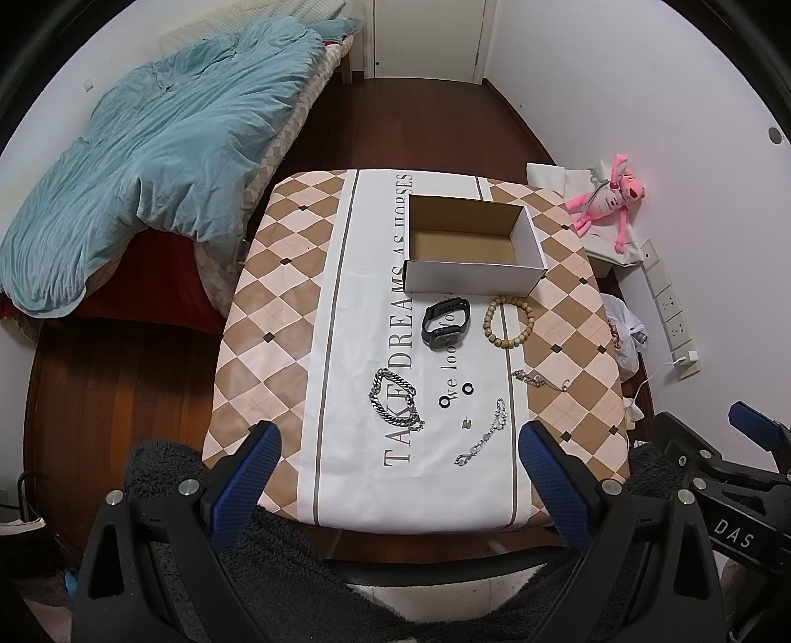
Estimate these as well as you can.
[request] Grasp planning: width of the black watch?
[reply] 66mm
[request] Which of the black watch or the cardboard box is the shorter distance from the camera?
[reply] the black watch
